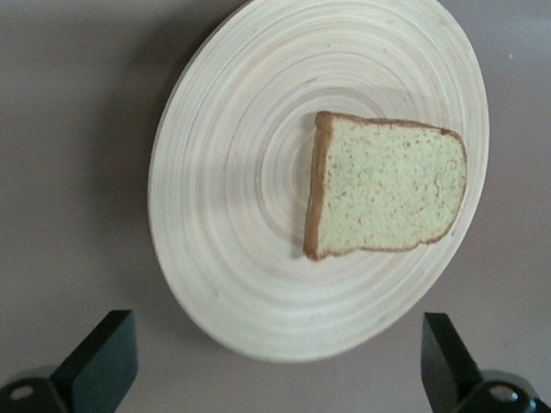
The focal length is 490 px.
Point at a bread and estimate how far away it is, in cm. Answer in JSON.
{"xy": [387, 178], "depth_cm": 39.3}
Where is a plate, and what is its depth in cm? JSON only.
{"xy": [346, 40], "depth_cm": 35.4}
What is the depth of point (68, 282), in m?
0.312
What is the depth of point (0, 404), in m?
0.100
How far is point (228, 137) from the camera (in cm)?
32.7
